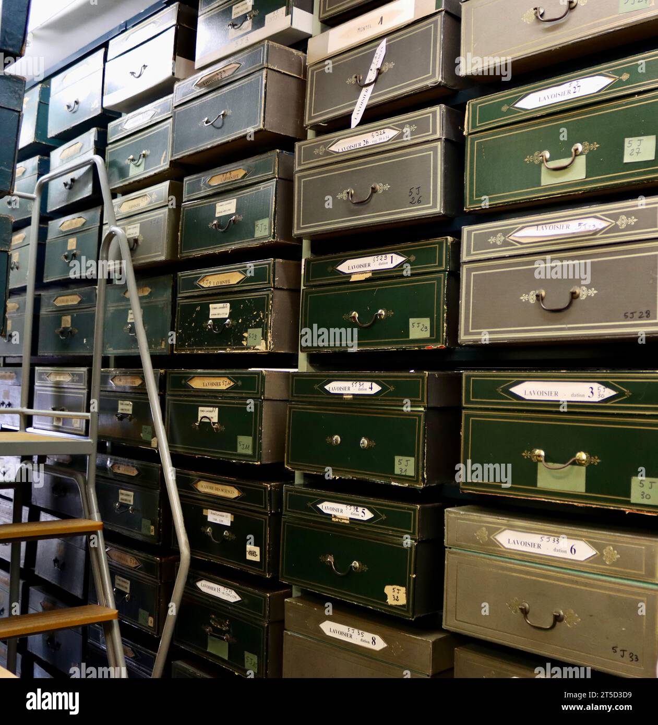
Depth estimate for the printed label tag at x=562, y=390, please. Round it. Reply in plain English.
The depth is 5 ft.
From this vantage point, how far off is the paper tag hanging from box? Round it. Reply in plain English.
Roughly 6 ft.
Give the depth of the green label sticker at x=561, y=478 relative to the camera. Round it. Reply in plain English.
It's roughly 5 ft from the lens.
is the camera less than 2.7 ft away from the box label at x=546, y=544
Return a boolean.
False
